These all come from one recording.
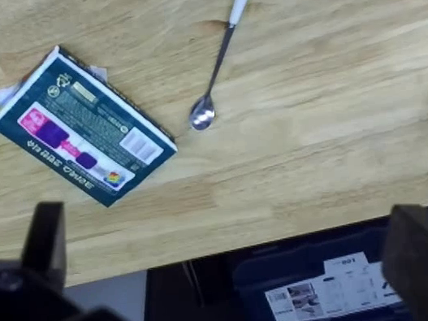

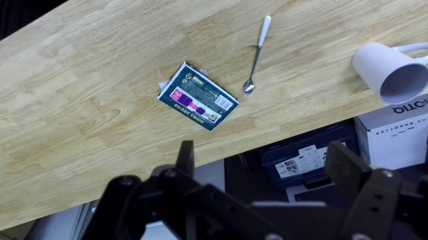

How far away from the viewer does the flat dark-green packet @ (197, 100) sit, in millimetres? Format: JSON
{"result_mm": 567}
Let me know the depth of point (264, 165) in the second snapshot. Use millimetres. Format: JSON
{"result_mm": 1115}
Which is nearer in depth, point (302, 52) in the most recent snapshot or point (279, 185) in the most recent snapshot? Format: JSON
{"result": "point (302, 52) in the most recent snapshot"}
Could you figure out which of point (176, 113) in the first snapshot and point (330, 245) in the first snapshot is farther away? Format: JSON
{"result": "point (330, 245) in the first snapshot"}
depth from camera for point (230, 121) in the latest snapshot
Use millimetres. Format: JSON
{"result_mm": 641}
